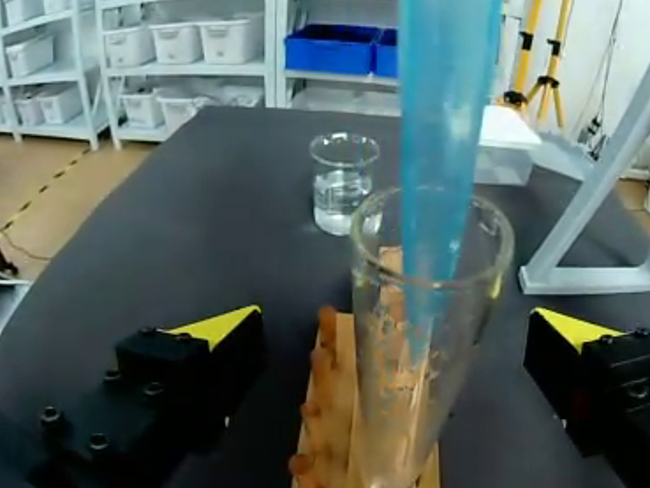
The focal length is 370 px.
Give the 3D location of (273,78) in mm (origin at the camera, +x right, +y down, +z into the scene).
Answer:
(-279, -804, 1712)

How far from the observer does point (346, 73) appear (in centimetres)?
157.3

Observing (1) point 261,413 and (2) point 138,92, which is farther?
(2) point 138,92

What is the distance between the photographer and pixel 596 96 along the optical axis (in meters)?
1.84

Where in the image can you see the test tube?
[425, 360]

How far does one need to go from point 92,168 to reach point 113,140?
0.27 metres

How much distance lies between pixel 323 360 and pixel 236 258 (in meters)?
0.15

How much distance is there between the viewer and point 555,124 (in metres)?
2.00

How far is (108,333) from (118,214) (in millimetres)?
174

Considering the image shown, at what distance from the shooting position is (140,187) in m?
0.44

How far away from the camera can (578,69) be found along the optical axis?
5.784 ft

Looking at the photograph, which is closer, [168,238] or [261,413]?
[261,413]

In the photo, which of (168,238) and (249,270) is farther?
(168,238)

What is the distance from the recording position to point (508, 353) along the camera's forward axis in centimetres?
25.2

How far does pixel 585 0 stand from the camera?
146.8cm

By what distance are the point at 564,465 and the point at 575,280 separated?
17.7 cm

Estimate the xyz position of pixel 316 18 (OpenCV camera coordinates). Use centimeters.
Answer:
(-10.3, -133.2, 194.2)

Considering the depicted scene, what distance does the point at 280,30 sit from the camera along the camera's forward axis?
5.079ft
